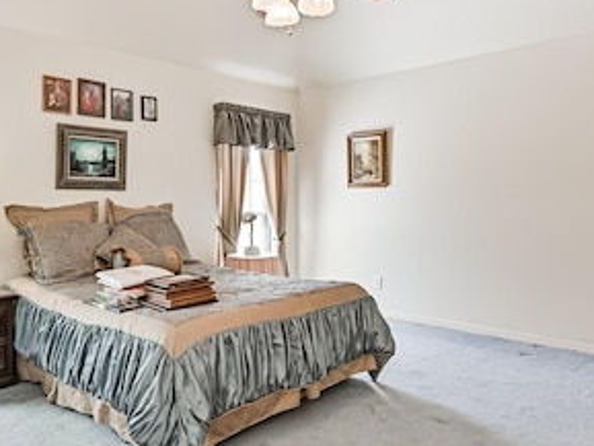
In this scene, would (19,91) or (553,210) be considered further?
(553,210)

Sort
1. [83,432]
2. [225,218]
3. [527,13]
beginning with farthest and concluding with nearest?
[225,218], [527,13], [83,432]

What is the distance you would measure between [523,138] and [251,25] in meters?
2.62

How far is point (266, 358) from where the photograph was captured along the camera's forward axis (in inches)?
112

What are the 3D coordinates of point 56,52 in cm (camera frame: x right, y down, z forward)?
(-194, -137, 395)

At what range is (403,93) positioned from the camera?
542 centimetres

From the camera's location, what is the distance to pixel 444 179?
520 centimetres

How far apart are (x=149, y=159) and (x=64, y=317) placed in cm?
209

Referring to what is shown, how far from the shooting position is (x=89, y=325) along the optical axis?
2768mm

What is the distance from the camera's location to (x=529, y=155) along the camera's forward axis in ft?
15.5

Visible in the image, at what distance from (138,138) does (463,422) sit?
3352 millimetres

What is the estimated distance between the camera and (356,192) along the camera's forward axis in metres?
5.83

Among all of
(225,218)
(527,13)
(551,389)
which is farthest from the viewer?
(225,218)

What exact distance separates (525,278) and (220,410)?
3240mm

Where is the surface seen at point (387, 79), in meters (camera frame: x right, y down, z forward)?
(0.90, -1.51, 5.52)

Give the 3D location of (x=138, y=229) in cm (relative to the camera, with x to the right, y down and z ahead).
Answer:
(-134, 5, 427)

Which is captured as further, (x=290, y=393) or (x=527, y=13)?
(x=527, y=13)

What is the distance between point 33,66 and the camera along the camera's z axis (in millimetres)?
3818

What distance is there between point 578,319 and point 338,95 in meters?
3.14

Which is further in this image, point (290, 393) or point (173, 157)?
point (173, 157)

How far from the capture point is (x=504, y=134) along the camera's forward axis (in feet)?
15.9

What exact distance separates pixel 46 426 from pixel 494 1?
14.5 ft

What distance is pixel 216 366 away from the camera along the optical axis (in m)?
2.56
